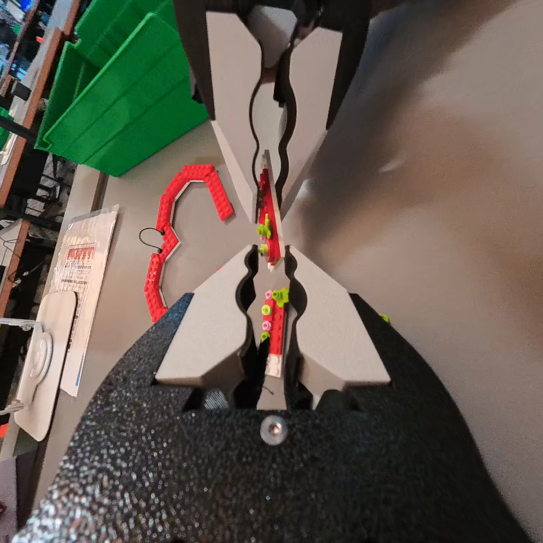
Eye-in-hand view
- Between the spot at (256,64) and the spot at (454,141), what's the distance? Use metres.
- about 0.130 metres
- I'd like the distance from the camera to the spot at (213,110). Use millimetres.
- about 119 millimetres
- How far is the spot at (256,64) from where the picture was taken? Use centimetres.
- about 11.3 centimetres
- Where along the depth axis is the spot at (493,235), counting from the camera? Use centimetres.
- about 12.6 centimetres
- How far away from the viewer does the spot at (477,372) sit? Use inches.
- about 4.6 inches
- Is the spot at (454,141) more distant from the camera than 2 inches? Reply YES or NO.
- YES
